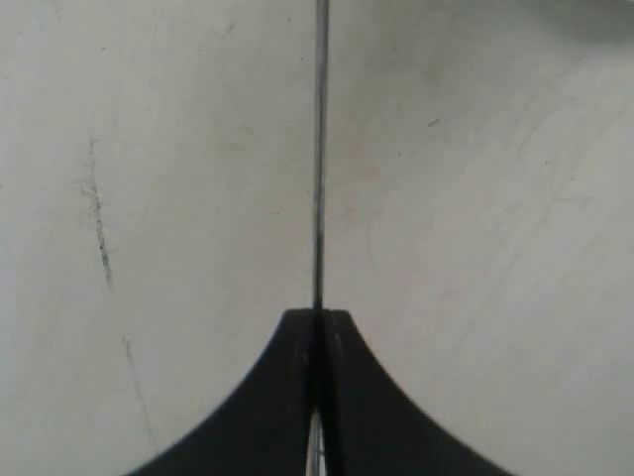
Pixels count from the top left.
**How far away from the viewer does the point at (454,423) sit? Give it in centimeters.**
Depth: 21.6 cm.

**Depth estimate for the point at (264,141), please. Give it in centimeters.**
Roughly 19.0 cm.

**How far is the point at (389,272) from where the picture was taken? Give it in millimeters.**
Approximately 199 mm.

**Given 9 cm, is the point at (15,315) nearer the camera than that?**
Nope.

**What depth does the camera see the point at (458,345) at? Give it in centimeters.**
20.5 cm.

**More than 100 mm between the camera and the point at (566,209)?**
Yep.

